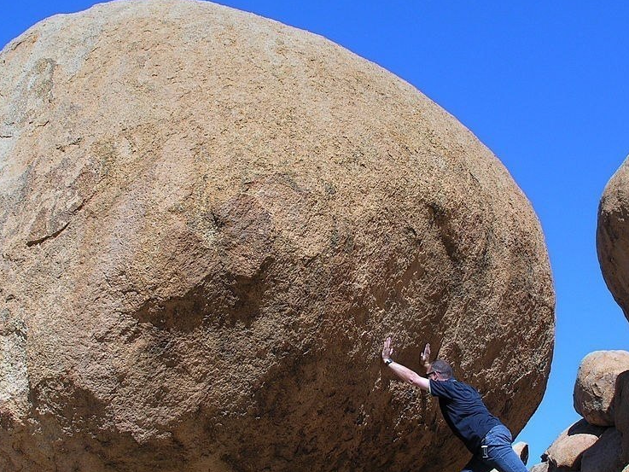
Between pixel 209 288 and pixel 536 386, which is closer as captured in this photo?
pixel 209 288

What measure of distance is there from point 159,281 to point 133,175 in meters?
0.51

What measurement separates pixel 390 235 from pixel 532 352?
149 cm

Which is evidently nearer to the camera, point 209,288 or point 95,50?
point 209,288

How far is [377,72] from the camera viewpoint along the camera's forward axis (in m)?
5.70

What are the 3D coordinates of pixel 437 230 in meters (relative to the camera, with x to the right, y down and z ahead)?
(0.59, -0.03, 5.08)

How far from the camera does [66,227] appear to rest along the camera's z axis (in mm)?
4720

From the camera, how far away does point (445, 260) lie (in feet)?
16.9

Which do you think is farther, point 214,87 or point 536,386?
point 536,386

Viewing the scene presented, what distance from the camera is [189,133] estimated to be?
4.70 m

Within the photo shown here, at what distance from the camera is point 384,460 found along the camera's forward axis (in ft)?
17.4

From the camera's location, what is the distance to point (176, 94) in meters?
4.88

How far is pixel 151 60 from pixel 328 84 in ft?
2.82

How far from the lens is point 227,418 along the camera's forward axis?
470 centimetres

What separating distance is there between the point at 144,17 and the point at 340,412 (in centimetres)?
224

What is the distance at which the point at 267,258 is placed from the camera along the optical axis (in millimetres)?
4536

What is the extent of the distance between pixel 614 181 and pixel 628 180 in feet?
0.61

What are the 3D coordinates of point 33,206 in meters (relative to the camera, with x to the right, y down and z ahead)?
(-1.29, -0.14, 4.88)

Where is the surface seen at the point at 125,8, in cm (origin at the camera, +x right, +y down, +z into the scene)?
(-100, -119, 562)

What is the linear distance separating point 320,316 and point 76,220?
117 centimetres

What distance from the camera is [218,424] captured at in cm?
470
